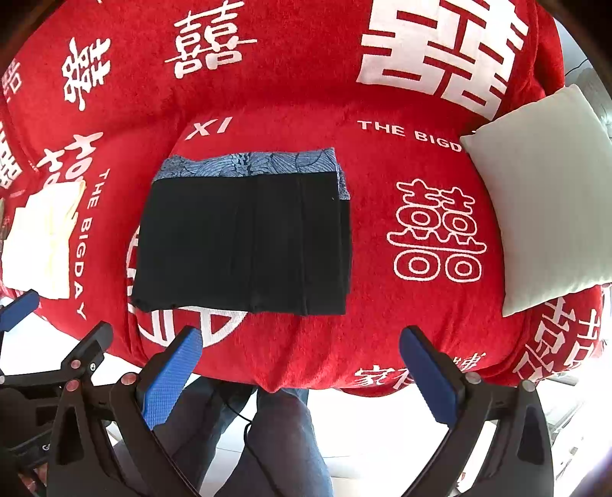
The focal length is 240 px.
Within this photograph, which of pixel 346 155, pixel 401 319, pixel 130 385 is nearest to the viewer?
pixel 130 385

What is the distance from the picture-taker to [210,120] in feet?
1.33

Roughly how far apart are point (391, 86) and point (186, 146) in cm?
42.0

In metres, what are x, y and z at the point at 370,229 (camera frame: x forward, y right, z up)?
(0.324, 0.100, 0.045)

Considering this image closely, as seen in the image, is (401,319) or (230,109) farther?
(230,109)

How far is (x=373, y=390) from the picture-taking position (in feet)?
1.16

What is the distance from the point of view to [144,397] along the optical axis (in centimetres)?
6.0

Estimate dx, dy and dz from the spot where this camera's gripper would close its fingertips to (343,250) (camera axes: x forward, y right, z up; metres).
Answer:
(0.127, 0.046, 0.048)

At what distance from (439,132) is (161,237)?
1.789ft

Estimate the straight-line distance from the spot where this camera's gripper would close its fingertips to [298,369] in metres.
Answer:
0.21

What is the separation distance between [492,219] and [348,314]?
33.4cm

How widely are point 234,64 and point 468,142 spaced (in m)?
0.49

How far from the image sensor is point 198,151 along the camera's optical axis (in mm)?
386

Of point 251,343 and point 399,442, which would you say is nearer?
point 251,343

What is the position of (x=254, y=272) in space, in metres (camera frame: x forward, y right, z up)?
(0.252, -0.050, -0.013)

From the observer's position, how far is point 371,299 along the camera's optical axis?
12.03 inches

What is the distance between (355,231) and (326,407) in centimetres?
70.8

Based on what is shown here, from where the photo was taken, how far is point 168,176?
0.27 metres

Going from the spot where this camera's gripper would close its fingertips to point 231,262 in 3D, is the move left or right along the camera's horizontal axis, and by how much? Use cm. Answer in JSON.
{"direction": "left", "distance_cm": 7.9}

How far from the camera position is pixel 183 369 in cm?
9.2

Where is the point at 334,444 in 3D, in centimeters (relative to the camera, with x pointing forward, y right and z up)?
(69.9, 12.9, -71.4)

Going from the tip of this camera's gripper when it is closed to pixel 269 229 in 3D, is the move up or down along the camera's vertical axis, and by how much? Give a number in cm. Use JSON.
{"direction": "up", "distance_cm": 7.1}

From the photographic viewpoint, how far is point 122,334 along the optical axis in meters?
0.32

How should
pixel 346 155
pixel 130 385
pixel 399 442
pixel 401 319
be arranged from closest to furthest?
pixel 130 385 → pixel 401 319 → pixel 346 155 → pixel 399 442

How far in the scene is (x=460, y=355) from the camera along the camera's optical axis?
0.30m

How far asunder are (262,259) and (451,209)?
318mm

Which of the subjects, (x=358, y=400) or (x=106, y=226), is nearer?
(x=106, y=226)
